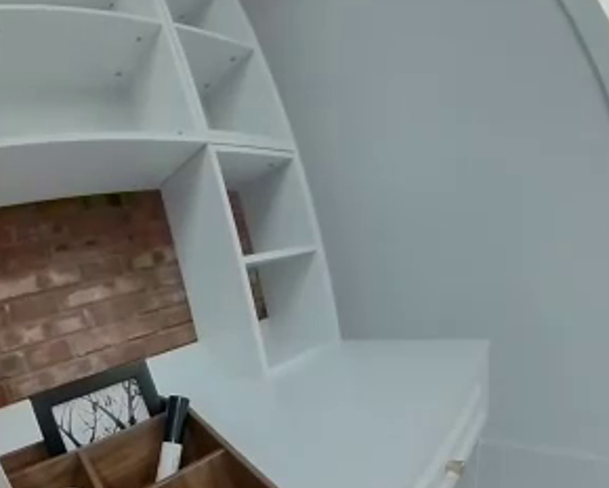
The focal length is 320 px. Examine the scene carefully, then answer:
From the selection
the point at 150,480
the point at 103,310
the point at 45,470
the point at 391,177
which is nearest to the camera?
the point at 45,470

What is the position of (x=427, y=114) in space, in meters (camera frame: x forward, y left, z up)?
(0.895, -0.332, 0.341)

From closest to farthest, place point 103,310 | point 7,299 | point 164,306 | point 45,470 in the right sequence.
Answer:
point 45,470 < point 7,299 < point 103,310 < point 164,306

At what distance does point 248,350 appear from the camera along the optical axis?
2.113ft

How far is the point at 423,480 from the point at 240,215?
83.0cm

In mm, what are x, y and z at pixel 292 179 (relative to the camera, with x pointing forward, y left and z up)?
(890, 27, 169)

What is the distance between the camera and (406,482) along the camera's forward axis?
30.9 centimetres

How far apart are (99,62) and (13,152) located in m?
0.44

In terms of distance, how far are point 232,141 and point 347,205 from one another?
34.4 cm

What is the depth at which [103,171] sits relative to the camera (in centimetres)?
58.6

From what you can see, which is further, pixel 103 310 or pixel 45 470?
pixel 103 310

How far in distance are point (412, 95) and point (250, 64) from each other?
0.44 m

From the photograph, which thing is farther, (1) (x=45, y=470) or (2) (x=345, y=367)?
(2) (x=345, y=367)

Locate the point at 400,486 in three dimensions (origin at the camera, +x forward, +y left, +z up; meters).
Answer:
(0.302, -0.128, -0.250)

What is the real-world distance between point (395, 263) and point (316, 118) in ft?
1.45

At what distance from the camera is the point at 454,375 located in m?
0.56

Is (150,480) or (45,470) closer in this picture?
(45,470)

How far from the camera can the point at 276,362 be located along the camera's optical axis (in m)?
0.70

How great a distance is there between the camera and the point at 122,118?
0.78m

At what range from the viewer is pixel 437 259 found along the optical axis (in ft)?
2.82

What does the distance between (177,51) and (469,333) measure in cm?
96.8

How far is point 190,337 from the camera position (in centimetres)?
83.9

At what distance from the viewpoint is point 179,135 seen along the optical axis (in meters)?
0.61
